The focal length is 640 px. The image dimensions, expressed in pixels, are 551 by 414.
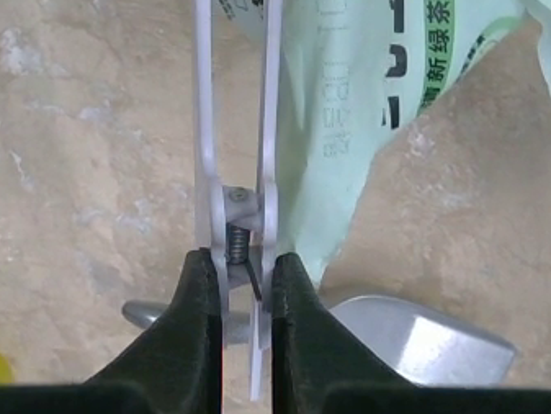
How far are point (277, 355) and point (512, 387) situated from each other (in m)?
0.398

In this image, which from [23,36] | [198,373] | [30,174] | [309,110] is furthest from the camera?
[30,174]

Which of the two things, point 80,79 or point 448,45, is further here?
point 80,79

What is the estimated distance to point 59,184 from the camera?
33.7 cm

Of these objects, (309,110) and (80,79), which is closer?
(309,110)

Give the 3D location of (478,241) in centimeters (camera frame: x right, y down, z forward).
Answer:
(12.4, 2.1, 39.8)

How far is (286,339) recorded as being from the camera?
93 millimetres

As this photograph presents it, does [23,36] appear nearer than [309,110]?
No

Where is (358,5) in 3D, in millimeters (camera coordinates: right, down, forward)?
(20, -49, 157)

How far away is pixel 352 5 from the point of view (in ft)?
0.510

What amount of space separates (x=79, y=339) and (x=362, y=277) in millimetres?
170

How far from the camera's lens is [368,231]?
0.382m

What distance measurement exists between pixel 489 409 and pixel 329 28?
0.130 metres

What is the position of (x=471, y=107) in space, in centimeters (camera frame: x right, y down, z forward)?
(11.2, -5.7, 36.9)

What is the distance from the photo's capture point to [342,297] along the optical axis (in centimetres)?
38.5

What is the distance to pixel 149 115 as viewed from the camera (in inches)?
13.18

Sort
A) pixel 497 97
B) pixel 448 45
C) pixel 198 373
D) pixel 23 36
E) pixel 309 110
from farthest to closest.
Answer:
pixel 497 97 > pixel 23 36 > pixel 448 45 > pixel 309 110 > pixel 198 373

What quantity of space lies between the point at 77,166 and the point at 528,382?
1.076 feet

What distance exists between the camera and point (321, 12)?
0.498 ft

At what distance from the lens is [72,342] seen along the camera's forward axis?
36.8 cm

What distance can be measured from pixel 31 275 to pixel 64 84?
0.354 ft

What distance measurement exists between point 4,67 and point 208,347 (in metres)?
0.270

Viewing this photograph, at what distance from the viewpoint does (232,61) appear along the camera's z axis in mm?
334
